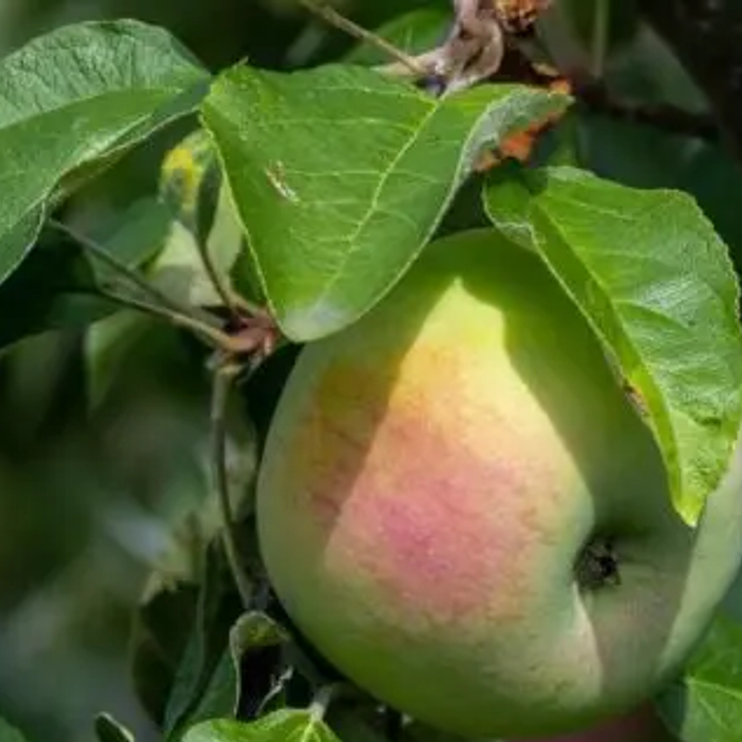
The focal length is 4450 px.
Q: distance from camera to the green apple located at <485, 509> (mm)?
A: Approximately 645 millimetres.
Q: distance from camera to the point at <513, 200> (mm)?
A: Approximately 641 millimetres.
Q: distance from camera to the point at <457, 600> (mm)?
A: Approximately 647 millimetres.
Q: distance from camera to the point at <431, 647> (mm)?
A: Approximately 653 millimetres.
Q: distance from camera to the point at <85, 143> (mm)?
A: Approximately 648 millimetres.
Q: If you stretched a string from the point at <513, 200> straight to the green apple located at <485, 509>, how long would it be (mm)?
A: Approximately 45 millimetres.
